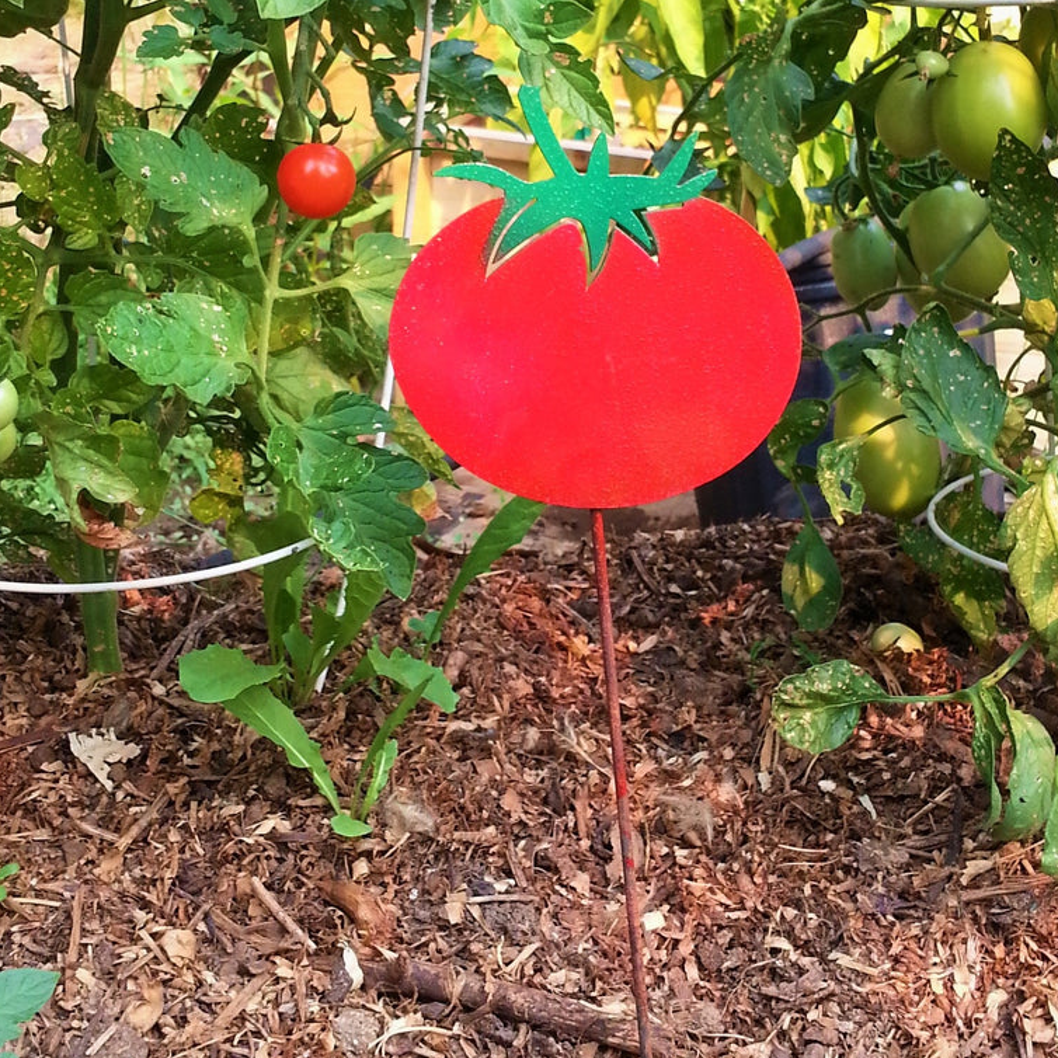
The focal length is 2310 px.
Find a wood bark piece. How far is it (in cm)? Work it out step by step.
Pixel: (508, 1003)
Edge pixels: (364, 966), (677, 1043)
Size in pixels = sqrt((677 - 364)**2 + (1043 - 966)**2) = 322 px
Physical size ~ 14.3 cm
Depth = focal length * physical size / size in pixels = 2310 * 14.3 / 322 = 102.6 cm
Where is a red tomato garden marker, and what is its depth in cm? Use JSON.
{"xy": [601, 364], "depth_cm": 82.1}
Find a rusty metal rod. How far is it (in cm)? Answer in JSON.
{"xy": [625, 839], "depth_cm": 90.9}
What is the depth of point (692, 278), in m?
0.84
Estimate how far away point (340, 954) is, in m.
1.05
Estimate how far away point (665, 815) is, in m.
1.13
